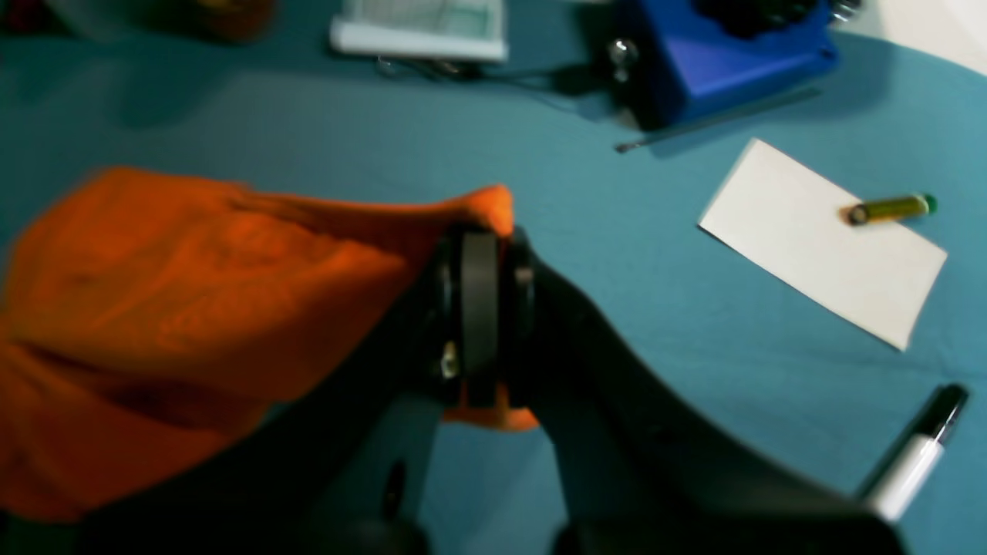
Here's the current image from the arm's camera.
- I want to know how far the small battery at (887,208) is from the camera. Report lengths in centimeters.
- 26.1 cm
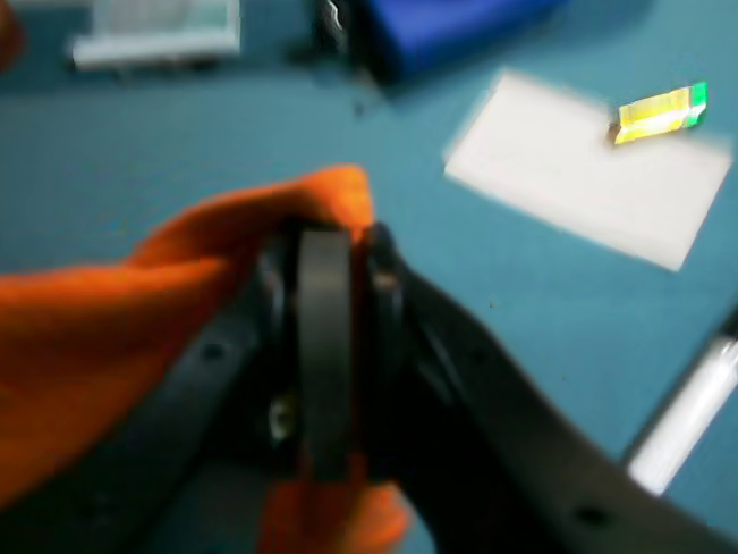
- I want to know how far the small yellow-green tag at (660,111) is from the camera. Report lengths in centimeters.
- 34.9 cm
